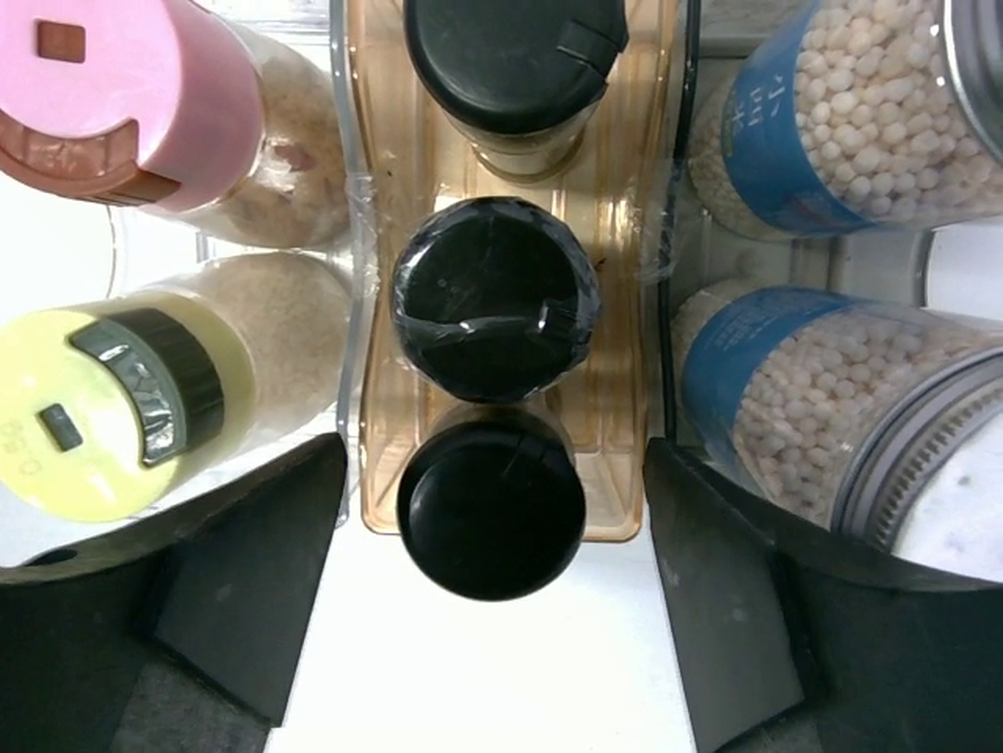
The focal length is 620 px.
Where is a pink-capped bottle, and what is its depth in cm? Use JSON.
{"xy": [127, 94], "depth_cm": 11.1}
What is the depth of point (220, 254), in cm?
22.2
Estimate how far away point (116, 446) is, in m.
0.12
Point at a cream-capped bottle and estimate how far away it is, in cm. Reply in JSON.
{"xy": [118, 408], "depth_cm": 12.3}
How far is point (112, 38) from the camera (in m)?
0.11
